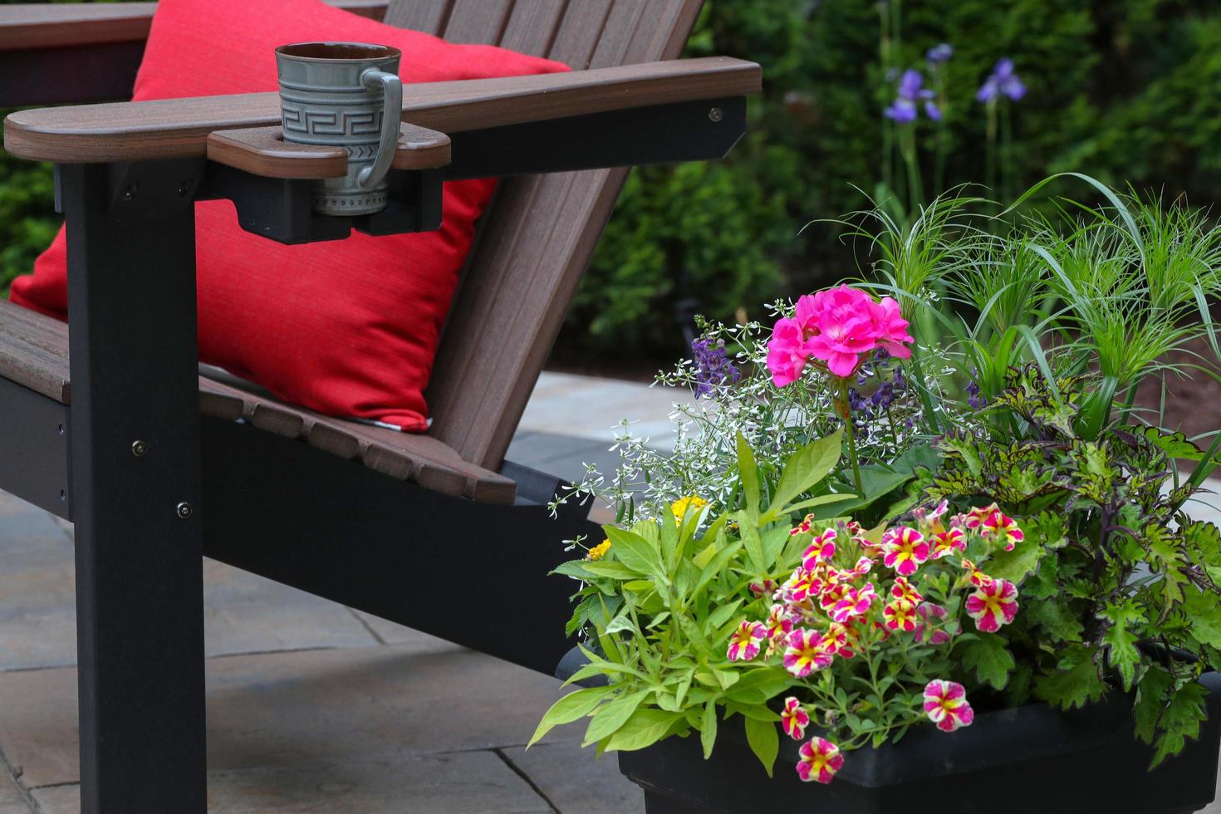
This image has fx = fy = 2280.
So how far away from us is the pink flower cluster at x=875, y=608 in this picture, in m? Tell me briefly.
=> The pink flower cluster at x=875, y=608 sits about 1.41 metres away.
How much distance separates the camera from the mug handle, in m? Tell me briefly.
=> Its depth is about 1.58 metres.
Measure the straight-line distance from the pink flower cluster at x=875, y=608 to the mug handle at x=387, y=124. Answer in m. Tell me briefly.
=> Best guess: 0.48 metres.
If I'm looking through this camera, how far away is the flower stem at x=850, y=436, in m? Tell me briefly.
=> 1.56 metres, roughly.
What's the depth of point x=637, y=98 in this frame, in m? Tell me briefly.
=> Looks like 1.85 metres.
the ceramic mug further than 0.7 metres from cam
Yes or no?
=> Yes.
